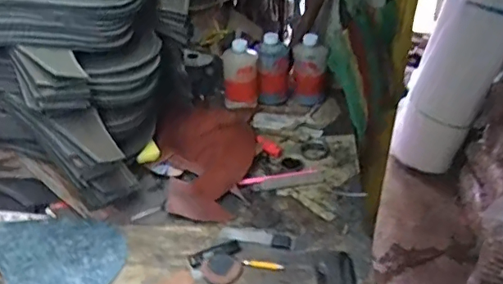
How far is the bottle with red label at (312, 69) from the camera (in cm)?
114.6
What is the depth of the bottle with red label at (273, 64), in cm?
114.3
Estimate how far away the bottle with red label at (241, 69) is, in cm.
112.3
